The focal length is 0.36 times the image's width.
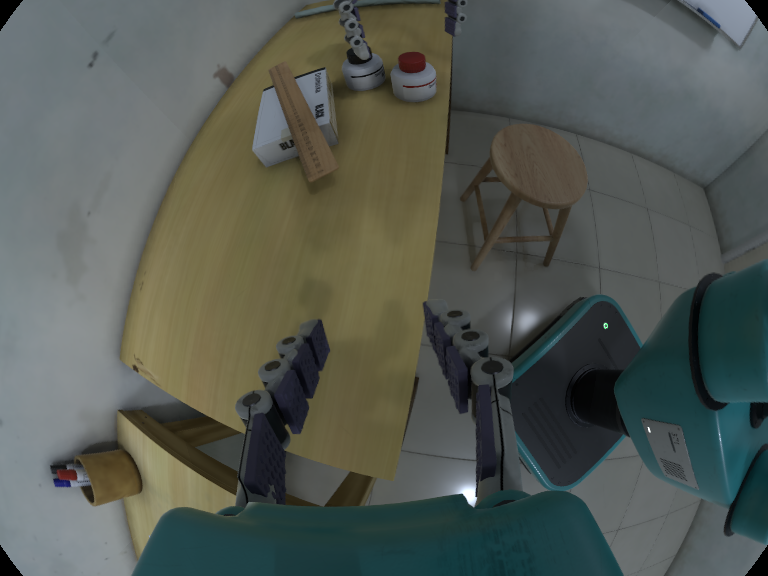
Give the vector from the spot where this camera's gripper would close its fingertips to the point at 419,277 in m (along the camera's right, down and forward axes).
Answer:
(0.039, -0.038, 0.116)

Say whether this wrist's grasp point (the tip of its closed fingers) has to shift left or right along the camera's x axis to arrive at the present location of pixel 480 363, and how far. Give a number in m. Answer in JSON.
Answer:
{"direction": "right", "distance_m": 0.039}

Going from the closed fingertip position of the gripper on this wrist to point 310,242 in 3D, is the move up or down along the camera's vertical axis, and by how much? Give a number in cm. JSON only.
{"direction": "up", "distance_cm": 7.7}

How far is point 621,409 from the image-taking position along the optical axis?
345 mm

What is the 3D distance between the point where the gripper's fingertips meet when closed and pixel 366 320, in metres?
0.114

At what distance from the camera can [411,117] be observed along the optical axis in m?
0.317

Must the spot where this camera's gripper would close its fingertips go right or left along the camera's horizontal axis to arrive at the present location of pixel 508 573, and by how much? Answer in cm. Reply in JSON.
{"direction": "right", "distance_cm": 2.1}

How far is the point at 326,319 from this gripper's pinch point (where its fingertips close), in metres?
0.129

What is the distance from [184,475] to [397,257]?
1.307 feet

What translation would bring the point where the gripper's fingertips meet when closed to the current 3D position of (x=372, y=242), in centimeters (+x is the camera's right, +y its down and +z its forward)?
(-0.6, -7.5, 13.2)

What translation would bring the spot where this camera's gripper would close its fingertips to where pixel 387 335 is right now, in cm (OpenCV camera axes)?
(0.8, 1.5, 10.7)

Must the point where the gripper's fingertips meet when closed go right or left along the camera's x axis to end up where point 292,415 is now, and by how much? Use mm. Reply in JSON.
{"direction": "left", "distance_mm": 31}

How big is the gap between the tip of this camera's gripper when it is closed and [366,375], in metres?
0.113

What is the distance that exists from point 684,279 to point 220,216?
183.9cm

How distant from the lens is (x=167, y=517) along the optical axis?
0.094 ft

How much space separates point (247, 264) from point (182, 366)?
0.160 meters

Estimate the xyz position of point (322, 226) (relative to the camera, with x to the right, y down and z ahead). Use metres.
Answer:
(-0.067, -0.067, 0.293)

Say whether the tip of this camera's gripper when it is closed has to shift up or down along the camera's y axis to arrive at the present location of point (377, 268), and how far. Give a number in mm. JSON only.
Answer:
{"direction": "up", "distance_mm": 48}

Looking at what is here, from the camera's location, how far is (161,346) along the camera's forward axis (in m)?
0.291

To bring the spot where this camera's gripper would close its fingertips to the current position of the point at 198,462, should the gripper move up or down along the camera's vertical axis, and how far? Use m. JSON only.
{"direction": "down", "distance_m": 0.213}
